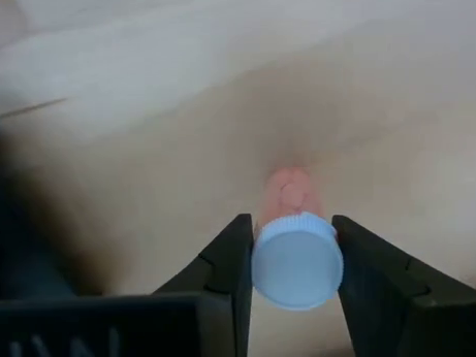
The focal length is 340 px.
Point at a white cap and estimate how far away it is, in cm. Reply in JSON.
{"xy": [295, 257], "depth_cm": 9.0}
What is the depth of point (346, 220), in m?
0.10
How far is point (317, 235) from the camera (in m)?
0.09
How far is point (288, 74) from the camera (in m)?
0.14
